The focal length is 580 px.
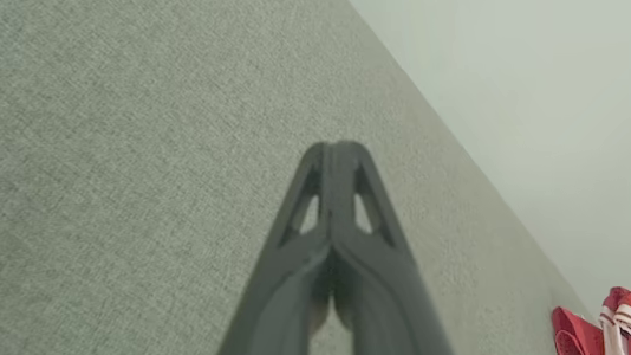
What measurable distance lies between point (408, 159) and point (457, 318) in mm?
117

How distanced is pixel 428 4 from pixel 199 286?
0.476 metres

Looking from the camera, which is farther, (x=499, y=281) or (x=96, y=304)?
(x=499, y=281)

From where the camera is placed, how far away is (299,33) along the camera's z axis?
37.0cm

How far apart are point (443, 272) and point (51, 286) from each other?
0.265 m

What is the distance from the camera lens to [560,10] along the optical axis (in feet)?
1.971

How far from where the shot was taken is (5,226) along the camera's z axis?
17.3 cm

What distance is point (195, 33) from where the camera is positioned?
0.281m

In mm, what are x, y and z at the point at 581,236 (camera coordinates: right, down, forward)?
(374, 81, 804)

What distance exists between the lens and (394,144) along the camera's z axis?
41.0cm

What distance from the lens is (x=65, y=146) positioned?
19.9cm

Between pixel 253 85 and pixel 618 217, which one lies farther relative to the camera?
pixel 618 217

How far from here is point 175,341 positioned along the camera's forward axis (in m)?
0.204

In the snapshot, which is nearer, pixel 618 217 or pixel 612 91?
pixel 612 91

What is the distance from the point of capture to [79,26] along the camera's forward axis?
0.736 ft

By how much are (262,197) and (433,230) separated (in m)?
0.169

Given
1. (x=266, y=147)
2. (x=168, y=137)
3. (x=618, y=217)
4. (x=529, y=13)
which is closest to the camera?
(x=168, y=137)

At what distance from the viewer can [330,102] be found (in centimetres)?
35.9

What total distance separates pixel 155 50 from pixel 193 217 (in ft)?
0.256

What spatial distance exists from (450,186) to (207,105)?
0.264 meters

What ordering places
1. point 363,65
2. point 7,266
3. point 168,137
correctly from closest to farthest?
point 7,266, point 168,137, point 363,65

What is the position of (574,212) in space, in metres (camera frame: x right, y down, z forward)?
(0.354, 0.047, 0.779)

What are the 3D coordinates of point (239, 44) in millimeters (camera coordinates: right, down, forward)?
(-40, -72, 308)
